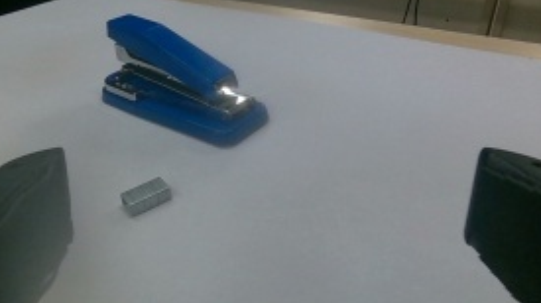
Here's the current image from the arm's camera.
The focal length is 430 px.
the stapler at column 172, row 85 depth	299 mm.
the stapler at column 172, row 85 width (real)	56 mm.
